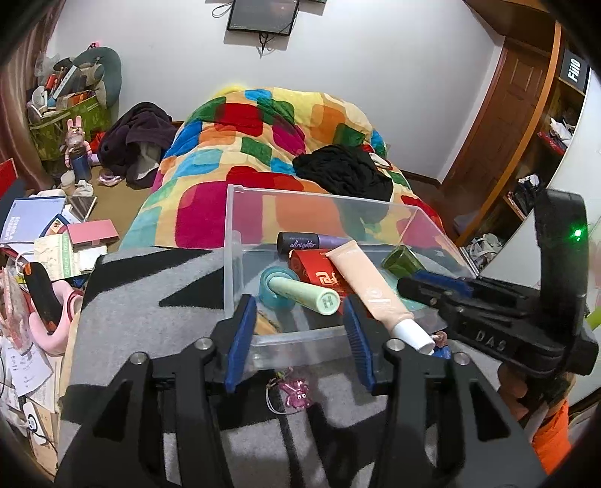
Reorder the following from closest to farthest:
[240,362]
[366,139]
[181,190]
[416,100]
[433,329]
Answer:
[240,362], [433,329], [181,190], [366,139], [416,100]

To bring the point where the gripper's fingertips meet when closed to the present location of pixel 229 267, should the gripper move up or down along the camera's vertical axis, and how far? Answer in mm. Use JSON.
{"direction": "up", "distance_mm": 19}

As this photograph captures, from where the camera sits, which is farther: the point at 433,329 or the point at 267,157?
the point at 267,157

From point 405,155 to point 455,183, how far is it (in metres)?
0.632

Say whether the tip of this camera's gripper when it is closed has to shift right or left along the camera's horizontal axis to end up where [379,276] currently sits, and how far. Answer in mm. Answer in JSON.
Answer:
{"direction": "right", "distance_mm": 64}

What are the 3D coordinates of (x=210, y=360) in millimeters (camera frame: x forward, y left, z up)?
(70, 32, -43)

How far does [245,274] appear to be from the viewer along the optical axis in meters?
0.237

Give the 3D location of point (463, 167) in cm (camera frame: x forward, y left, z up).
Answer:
(181.5, -164.4, 75.5)

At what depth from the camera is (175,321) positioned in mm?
166

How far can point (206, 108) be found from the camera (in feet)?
2.030

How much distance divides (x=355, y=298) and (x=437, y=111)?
7.498 ft

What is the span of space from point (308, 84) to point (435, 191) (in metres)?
1.691

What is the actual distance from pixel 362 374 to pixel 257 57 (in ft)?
5.516

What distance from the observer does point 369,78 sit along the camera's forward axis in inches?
53.47

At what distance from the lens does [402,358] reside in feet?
0.221

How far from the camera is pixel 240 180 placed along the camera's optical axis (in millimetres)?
437

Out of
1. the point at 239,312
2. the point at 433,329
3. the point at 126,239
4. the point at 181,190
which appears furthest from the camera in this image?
the point at 181,190

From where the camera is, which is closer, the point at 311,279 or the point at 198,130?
the point at 311,279

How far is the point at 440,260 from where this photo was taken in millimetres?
255

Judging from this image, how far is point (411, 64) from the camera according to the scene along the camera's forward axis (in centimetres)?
125.4

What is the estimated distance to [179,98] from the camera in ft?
3.989

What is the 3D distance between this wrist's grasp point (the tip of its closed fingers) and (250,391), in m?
0.090

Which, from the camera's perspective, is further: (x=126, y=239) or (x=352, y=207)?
(x=126, y=239)

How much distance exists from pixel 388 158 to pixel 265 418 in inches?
87.74

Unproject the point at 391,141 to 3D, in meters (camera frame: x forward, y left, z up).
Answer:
(1.833, -0.817, 0.907)

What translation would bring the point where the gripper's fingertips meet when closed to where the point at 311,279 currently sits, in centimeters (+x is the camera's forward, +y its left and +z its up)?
(6.8, -0.9, 0.2)

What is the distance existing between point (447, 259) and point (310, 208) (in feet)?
0.595
